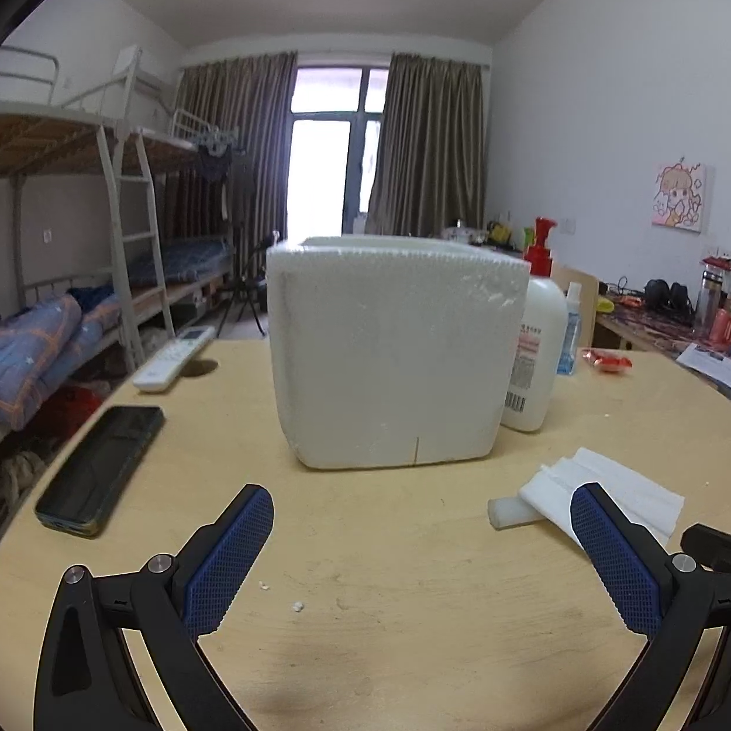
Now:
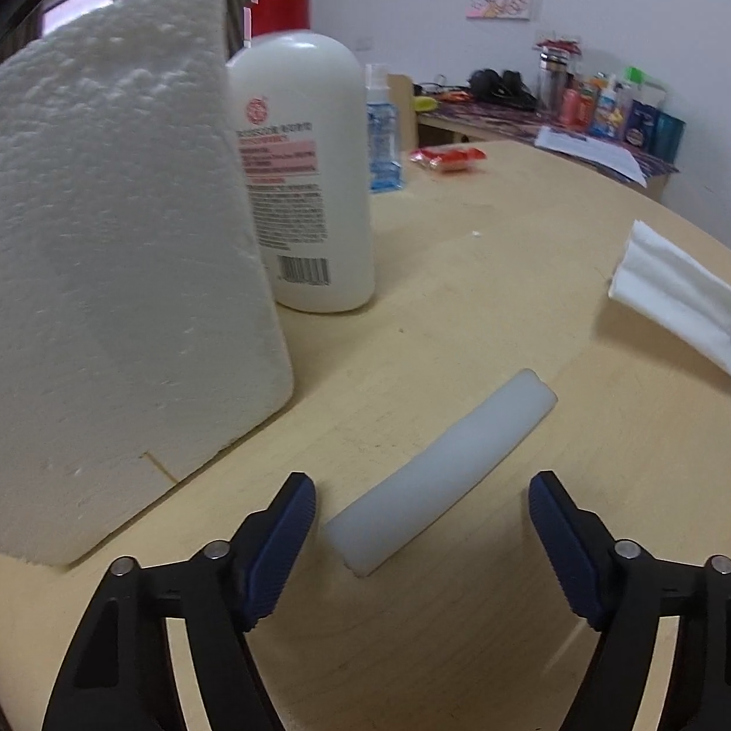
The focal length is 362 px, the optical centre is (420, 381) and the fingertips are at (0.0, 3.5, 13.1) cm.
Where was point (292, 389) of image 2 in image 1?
[489, 451]
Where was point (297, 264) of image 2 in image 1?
[510, 396]
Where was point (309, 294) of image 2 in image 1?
[509, 414]
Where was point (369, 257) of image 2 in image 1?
[545, 407]
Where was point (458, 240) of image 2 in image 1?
[594, 416]
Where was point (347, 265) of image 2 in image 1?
[534, 406]
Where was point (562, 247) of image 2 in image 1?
[658, 438]
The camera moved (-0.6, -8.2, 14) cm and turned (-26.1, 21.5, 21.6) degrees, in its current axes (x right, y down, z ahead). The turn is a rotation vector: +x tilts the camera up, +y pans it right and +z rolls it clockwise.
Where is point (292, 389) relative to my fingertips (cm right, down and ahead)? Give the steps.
Same point in image 1: (489, 451)
Lens distortion: small
Without the rotation = (489, 451) rotated by (26.1, -21.5, -21.6) degrees = (342, 280)
Disparity in y = 280 - 389 = -109 px
Pixels from centre = 280 - 381 = -101 px
Depth = (focal length × move down - pixels from centre × move ahead) / disparity = (362 × (-8.2) - (-101) × 14) / (-109) = (-2968.4 - (-1414)) / (-109) = -1554.4 / (-109) = 14.3 cm
Right of the camera ≈ -5.3 cm
Down from the camera ≈ 0.3 cm
From the fingertips = (right, down, depth) - fingertips = (-5.3, 0.3, 14.3) - (0.0, 3.5, 13.1) = (-5.3, -3.2, 1.2) cm
Between the fingers? no
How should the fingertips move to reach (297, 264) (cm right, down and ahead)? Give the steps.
Same point in image 1: (510, 396)
Lens distortion: too large to triangulate
Depth by eye ≈ 16.2 cm
Right of the camera ≈ -6.0 cm
Down from the camera ≈ -5.7 cm
From the fingertips = (right, down, depth) - fingertips = (-6.0, -5.7, 16.2) - (0.0, 3.5, 13.1) = (-6.0, -9.2, 3.1) cm
Between the fingers? no
